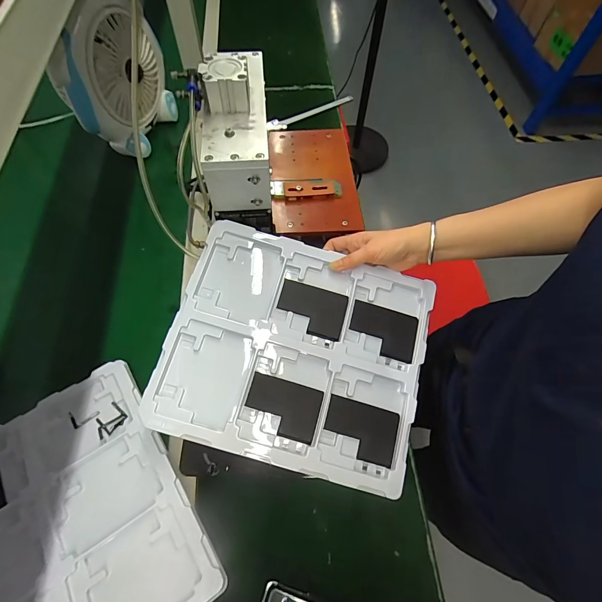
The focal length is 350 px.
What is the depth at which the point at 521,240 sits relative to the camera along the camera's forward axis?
41.7cm

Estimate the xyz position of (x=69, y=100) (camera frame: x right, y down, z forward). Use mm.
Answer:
(-412, -356, 624)

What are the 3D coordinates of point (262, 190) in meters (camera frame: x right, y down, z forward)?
(-0.049, -0.142, 0.456)

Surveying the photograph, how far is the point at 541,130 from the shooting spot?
195.4cm

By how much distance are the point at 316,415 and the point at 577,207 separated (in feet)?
1.214

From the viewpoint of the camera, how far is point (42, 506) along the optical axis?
15.88 inches

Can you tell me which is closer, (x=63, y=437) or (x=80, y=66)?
(x=63, y=437)

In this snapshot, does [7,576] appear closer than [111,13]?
Yes

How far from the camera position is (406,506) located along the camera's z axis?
462mm

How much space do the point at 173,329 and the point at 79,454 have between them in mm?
199

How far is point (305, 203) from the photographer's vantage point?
556mm

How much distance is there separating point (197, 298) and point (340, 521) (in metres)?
0.342

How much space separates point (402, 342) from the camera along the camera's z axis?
46.5 centimetres

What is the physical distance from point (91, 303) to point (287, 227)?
0.388 m

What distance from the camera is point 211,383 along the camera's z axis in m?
0.426

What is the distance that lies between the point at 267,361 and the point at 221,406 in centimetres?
7.6

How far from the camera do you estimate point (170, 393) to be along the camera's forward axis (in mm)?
416

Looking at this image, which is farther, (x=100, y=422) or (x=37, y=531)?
(x=100, y=422)

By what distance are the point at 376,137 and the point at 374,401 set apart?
5.856 ft

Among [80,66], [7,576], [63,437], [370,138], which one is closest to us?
[7,576]

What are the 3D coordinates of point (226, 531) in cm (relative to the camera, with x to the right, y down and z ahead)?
(-9.5, 29.1, 44.1)

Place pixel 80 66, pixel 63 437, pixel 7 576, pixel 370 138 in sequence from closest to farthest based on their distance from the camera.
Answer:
1. pixel 7 576
2. pixel 63 437
3. pixel 80 66
4. pixel 370 138

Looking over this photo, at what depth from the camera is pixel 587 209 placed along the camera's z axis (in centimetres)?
38.3
